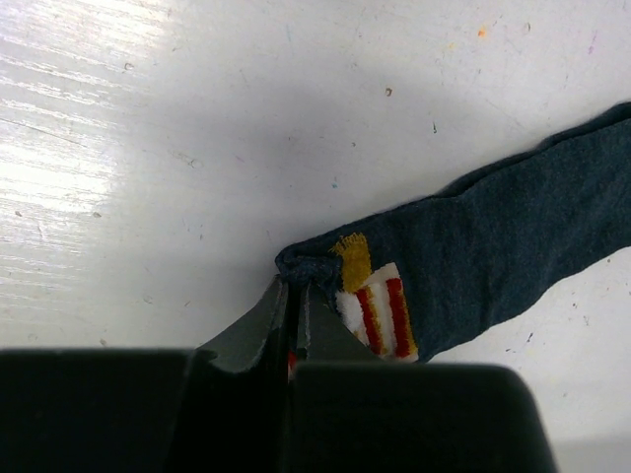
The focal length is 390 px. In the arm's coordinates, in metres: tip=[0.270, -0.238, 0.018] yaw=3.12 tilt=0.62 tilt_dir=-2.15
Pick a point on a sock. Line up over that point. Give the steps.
Sock: pixel (426, 273)
Where the gripper would land: (290, 272)
Error right in the image ≈ 0.057 m
Error up in the image ≈ -0.004 m
Image right, in the arm's axes = (cos(yaw), sin(yaw)) = (cos(3.12), sin(3.12)) = (-1.000, 0.022)
Image up, in the arm's axes = (-sin(yaw), cos(yaw)) = (-0.022, -1.000)
Move = error right · image right + error up · image up = 0.057 · (-1.000, 0.022) + (-0.004) · (-0.022, -1.000) = (-0.057, 0.005) m
Goal = tip + move = (0.270, -0.238) + (-0.057, 0.005) = (0.213, -0.233) m
Distance to move = √((-0.057)² + 0.005²) = 0.057 m
Lined up to begin with (within 0.02 m)? 0.057 ≥ 0.02, so no
